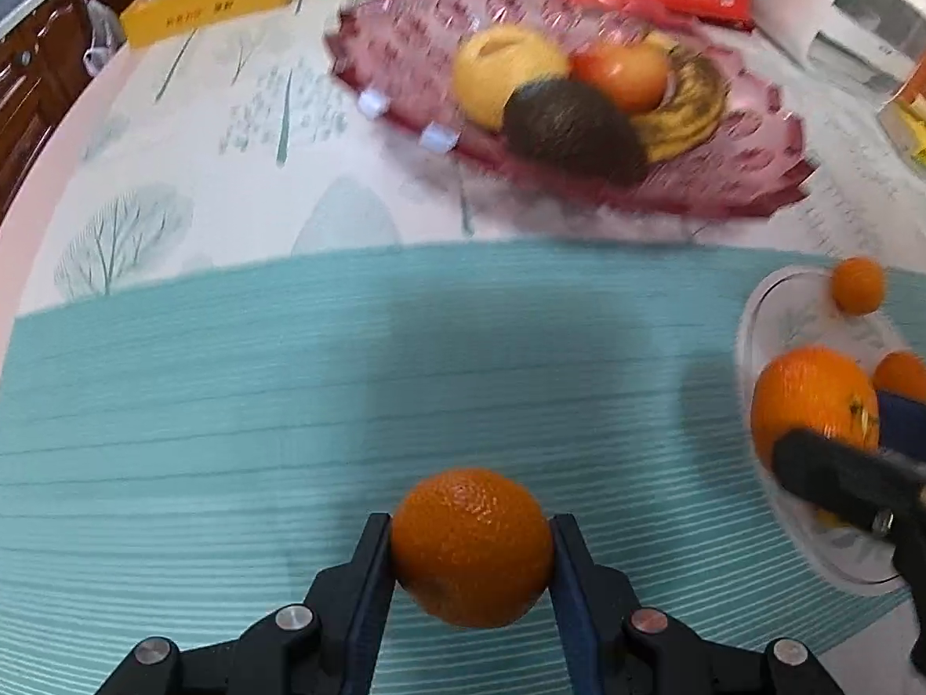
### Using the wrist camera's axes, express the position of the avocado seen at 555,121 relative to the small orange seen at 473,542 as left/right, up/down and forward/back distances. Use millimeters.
right: 38 mm; up: 154 mm; forward: 84 mm

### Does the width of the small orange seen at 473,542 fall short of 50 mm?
yes

